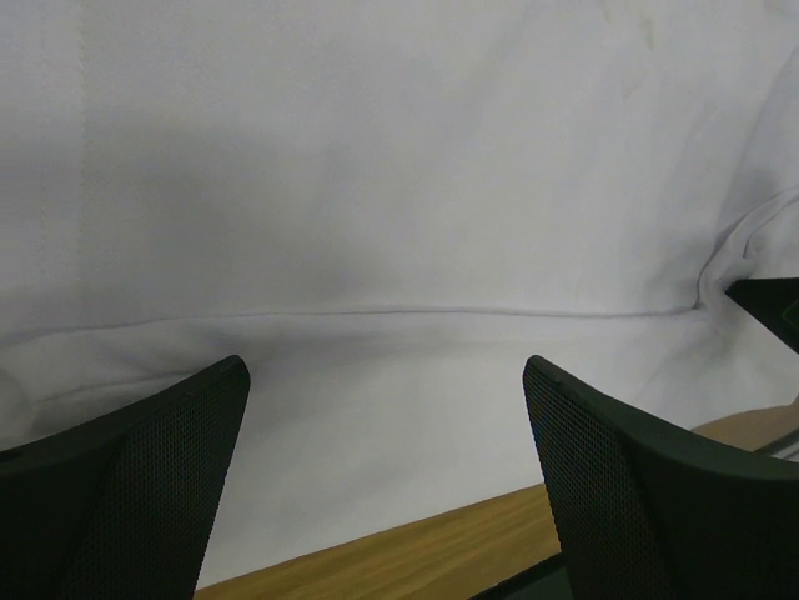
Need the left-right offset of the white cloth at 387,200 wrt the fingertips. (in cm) right 0.1 cm
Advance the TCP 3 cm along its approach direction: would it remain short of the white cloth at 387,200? yes
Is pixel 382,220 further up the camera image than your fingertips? yes
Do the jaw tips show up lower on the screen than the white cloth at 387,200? yes
